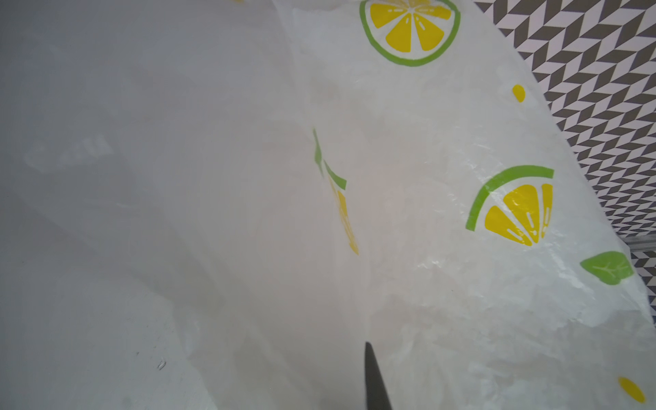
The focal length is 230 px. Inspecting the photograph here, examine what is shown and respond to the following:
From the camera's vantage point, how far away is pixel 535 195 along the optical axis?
0.148 m

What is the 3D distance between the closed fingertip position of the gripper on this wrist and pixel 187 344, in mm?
131

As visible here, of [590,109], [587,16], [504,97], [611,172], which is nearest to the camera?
[504,97]

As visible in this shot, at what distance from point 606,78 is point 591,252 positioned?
1.242 ft

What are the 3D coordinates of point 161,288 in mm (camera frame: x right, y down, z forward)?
(-129, 46, 160)

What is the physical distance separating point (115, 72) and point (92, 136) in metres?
0.051

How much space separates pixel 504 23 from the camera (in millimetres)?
319

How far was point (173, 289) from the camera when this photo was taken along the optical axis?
0.162 metres

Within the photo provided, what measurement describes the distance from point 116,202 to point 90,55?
105 mm

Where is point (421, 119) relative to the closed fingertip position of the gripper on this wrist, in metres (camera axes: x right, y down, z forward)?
(0.051, -0.112, 0.059)

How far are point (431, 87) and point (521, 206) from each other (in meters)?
0.093

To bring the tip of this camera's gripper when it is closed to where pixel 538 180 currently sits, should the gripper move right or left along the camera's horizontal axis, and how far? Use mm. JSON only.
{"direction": "right", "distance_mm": 122}

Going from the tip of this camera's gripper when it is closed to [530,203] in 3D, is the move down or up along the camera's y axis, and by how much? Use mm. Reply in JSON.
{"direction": "up", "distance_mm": 60}

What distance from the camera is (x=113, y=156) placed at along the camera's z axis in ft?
0.544

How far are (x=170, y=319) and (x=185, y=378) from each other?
3.9cm

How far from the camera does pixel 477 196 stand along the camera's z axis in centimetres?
15.4

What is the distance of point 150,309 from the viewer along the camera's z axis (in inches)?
6.17

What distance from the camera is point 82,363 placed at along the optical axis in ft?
0.455

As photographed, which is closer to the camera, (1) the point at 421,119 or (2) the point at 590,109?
(1) the point at 421,119

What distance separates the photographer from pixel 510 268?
0.512 feet

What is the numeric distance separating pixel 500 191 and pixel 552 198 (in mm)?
32

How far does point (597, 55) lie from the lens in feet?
1.074

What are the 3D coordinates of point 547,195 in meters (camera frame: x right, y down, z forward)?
(0.129, -0.014, 0.147)

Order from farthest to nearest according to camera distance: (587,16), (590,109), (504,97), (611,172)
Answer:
(611,172), (590,109), (587,16), (504,97)

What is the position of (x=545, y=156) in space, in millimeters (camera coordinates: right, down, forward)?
(122, -36, 142)

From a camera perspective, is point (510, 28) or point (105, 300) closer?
point (105, 300)

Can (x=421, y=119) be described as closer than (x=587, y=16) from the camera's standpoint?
Yes
